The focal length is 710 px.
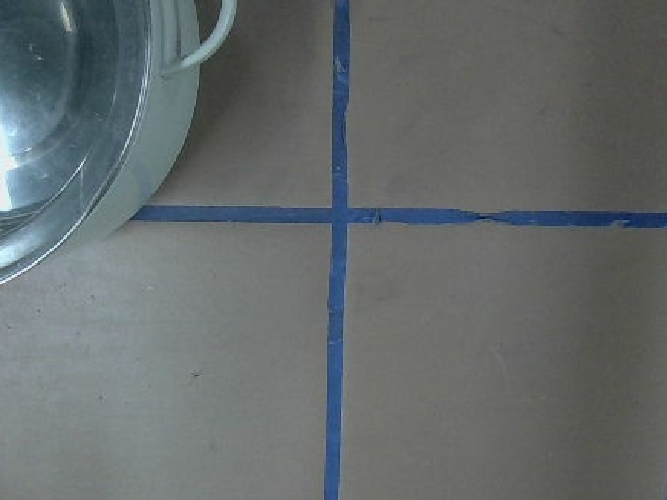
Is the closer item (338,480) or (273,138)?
(273,138)

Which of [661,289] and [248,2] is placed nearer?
[248,2]

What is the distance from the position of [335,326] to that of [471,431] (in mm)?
118

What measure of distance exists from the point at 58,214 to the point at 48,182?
7.6cm

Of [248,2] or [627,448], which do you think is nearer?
[248,2]

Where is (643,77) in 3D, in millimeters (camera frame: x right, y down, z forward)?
(188, -105, 443)

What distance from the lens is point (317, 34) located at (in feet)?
1.42

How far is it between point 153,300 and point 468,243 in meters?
0.21

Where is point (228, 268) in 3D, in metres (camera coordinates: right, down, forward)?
(-0.068, 0.012, 0.458)

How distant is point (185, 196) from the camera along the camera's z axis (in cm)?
44.9

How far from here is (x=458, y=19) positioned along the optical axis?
0.43 meters

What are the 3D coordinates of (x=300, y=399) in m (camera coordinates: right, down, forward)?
(-0.022, 0.101, 0.475)

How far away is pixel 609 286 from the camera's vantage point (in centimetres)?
46.6

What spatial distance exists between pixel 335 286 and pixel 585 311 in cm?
16.3

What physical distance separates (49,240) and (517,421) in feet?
1.06

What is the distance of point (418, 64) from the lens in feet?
1.44

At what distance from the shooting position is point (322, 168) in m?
0.45

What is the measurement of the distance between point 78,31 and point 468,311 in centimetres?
29.0

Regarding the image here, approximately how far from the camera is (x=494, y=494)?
49.0 centimetres

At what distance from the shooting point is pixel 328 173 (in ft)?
1.47

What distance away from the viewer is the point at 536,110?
445 millimetres
